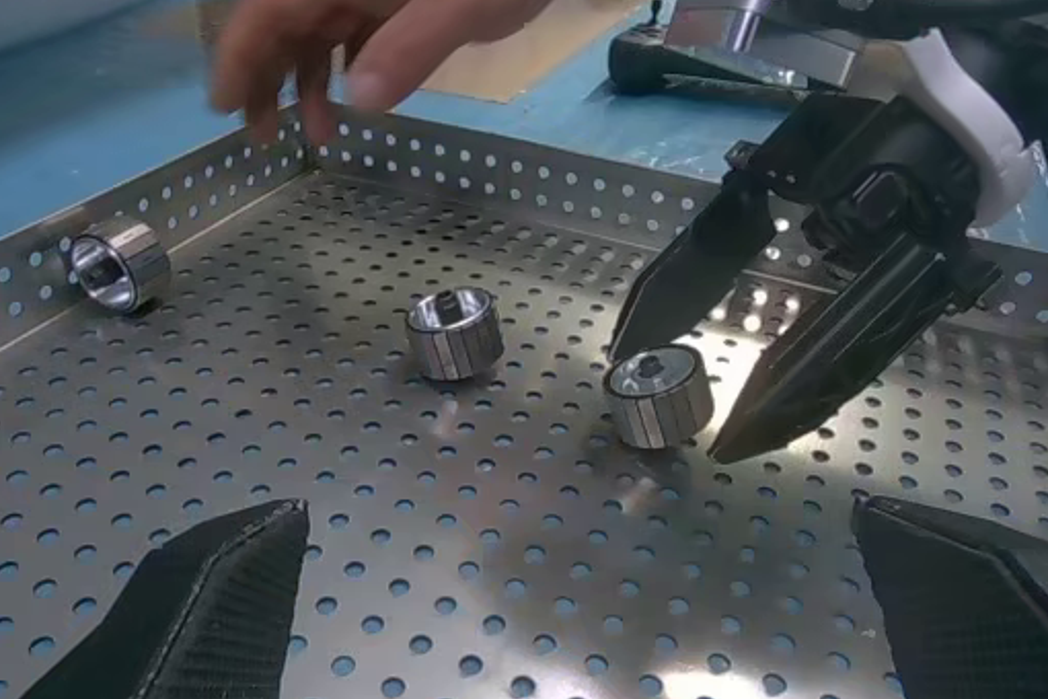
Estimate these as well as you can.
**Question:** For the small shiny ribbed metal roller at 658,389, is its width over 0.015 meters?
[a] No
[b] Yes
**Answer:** b

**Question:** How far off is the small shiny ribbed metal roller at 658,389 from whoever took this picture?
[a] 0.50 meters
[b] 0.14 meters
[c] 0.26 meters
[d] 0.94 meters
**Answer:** c

